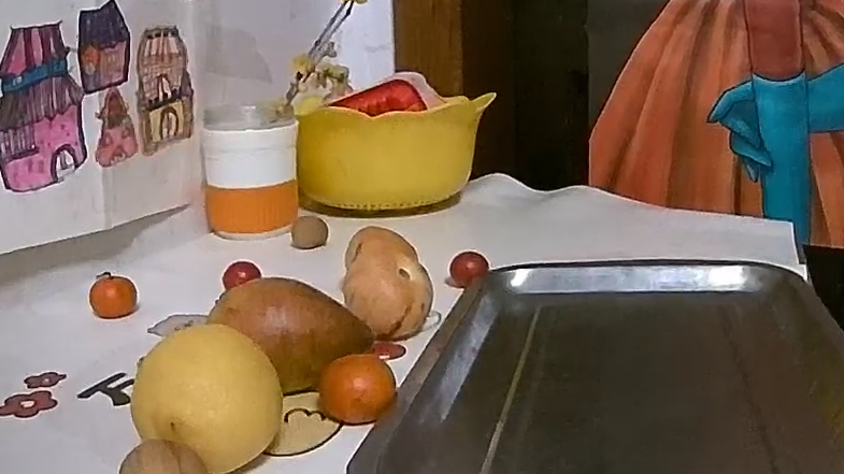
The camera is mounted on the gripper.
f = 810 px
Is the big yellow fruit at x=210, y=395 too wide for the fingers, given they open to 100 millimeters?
No
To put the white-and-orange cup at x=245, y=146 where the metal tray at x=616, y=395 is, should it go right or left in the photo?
Right
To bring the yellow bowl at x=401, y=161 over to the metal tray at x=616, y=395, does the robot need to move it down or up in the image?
Down
